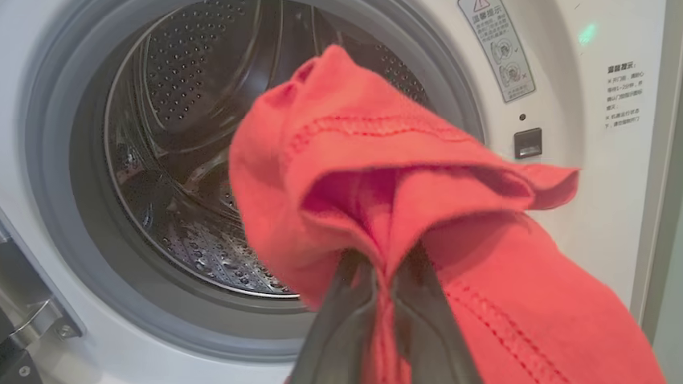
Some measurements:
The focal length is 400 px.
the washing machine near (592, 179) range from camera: 27.8 cm
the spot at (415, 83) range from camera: 27.2 cm
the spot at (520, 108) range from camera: 27.2 cm
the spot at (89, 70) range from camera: 25.8 cm
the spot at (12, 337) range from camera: 30.0 cm
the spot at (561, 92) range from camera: 25.9 cm
